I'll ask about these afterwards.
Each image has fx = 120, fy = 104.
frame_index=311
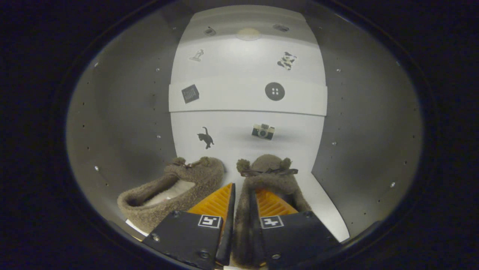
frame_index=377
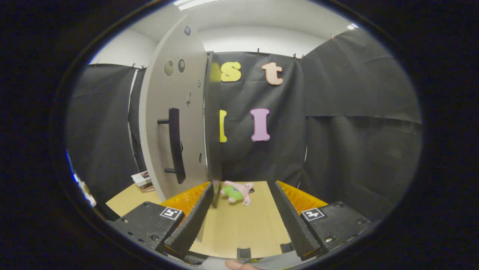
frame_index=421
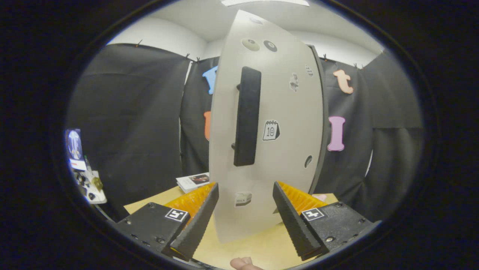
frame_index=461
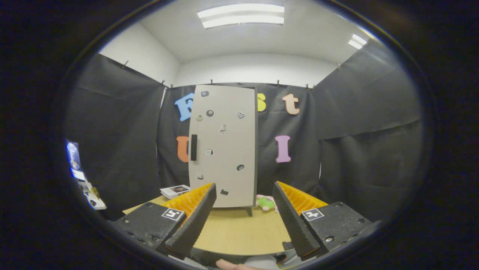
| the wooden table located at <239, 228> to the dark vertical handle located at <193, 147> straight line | 60.4 centimetres. |
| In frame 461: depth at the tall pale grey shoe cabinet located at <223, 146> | 67.8 centimetres. |
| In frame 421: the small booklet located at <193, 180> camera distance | 69.1 centimetres. |
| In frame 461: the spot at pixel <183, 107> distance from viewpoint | 125.4 centimetres. |
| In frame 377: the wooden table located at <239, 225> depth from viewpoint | 48.4 centimetres. |
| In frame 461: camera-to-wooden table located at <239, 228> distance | 52.1 centimetres. |
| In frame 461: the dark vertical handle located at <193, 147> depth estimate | 64.6 centimetres. |
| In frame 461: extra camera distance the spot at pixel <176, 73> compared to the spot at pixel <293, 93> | 67.2 centimetres. |
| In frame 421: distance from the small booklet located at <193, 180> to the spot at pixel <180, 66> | 124.3 centimetres. |
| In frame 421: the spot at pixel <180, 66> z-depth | 92.7 centimetres. |
